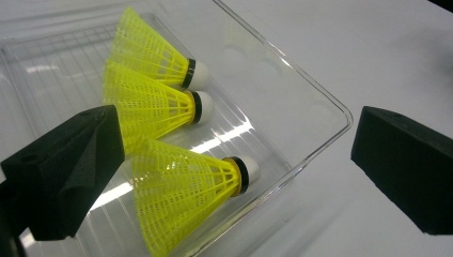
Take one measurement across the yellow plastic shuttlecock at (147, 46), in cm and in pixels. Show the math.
Physical span: about 7.6 cm
Edge pixels: (116, 31), (206, 76)
Apparent span = sqrt((206 - 116)^2 + (76 - 31)^2) = 101 px
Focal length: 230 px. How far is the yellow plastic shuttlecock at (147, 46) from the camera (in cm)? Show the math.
Depth = focal length * physical span / apparent span = 230 * 7.6 / 101 = 17.3 cm
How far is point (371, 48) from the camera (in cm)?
33.0
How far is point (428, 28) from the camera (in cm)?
40.6
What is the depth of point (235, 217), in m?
0.162
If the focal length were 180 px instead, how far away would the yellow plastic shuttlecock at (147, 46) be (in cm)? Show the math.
Depth = focal length * physical span / apparent span = 180 * 7.6 / 101 = 13.5 cm
